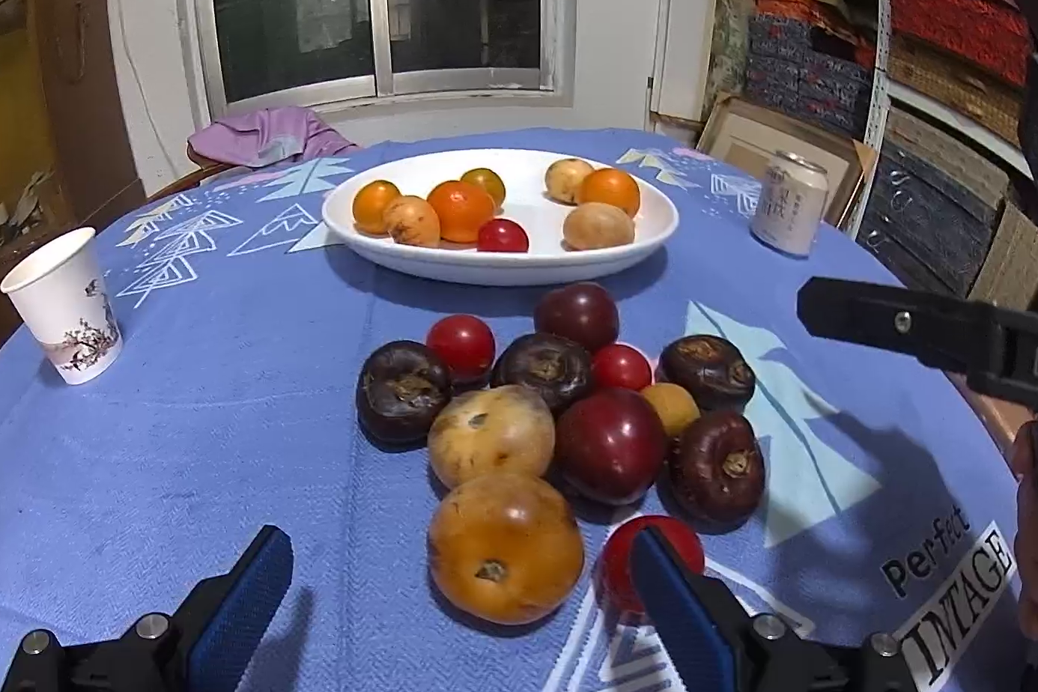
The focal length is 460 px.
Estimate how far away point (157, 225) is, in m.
0.402
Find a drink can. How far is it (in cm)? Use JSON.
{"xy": [793, 197], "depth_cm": 28.9}
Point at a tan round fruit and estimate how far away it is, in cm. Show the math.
Location: (489, 431)
Edge pixels: (428, 443), (553, 427)
Apparent span = √((553 − 428)² + (443 − 427)²) = 126 px
Physical span ≈ 4.2 cm
Distance = focal length × physical span / apparent span = 460 × 4.2 / 126 = 15.3 cm
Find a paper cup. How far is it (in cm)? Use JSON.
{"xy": [85, 332], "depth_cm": 21.0}
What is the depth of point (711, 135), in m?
1.201
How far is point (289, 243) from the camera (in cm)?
33.3
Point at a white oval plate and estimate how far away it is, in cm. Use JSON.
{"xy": [547, 261], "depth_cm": 21.8}
